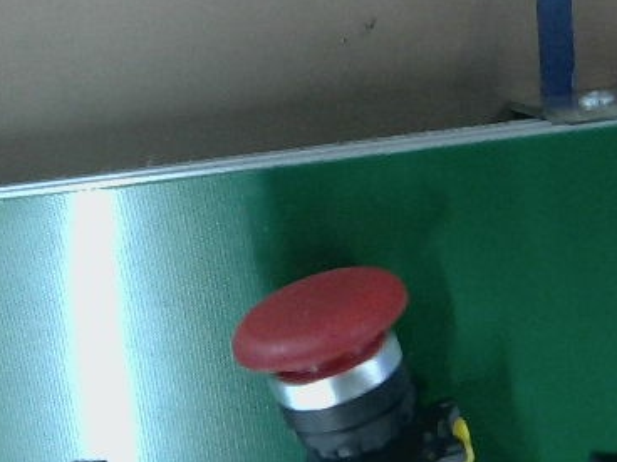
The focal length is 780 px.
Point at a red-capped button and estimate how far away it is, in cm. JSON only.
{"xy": [326, 318], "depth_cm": 16.2}
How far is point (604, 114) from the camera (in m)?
0.172
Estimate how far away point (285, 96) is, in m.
0.248
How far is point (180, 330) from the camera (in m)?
0.192
